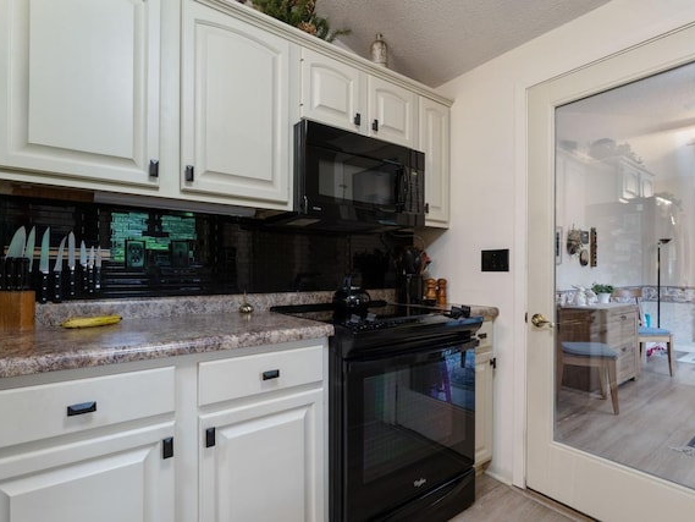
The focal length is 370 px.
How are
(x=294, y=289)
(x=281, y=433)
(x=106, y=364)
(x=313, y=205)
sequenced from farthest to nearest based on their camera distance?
(x=294, y=289), (x=313, y=205), (x=281, y=433), (x=106, y=364)

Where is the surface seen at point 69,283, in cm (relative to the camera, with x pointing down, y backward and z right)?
(9, -147, -110)

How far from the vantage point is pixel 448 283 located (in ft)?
7.69

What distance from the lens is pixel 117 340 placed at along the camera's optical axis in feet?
3.56

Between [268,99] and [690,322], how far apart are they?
1.96 meters

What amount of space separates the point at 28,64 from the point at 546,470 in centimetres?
268

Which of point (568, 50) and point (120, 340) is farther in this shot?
point (568, 50)

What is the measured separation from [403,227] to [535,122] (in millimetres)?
880

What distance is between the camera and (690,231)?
4.72ft

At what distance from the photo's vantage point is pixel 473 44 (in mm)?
2012

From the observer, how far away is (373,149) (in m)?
1.84

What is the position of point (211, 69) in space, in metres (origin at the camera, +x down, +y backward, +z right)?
(-0.76, -1.46, -0.53)

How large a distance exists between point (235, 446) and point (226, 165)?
1043 mm

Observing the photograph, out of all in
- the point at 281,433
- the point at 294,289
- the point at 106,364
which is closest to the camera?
the point at 106,364

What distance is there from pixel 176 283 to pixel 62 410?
817mm

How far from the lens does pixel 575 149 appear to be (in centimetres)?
181

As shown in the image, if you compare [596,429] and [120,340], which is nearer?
[120,340]

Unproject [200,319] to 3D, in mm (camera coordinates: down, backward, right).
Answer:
(245, -1548, -613)

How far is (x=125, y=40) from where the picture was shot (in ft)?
4.23

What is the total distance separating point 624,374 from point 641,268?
1.62 ft

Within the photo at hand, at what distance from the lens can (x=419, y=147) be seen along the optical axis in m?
2.15

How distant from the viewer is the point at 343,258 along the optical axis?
224 cm

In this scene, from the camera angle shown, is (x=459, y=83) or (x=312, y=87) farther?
(x=459, y=83)
